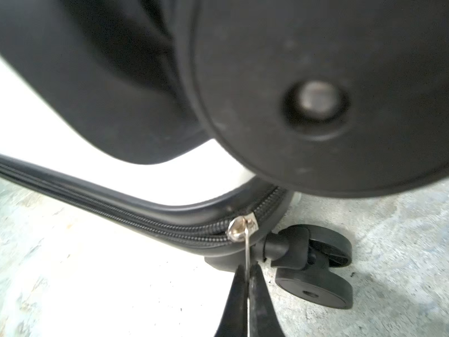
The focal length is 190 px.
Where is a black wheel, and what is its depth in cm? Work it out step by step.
Position in the image: (326, 240)
Edge pixels: (315, 249), (334, 231)
Size in the image = √((334 - 315)² + (249 - 231)²) = 26 px
Actual size ≈ 2.3 cm
Depth = focal length × actual size / size in the image = 190 × 2.3 / 26 = 16.8 cm
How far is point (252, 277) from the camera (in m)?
0.082
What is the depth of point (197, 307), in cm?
17.7
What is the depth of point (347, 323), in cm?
15.6
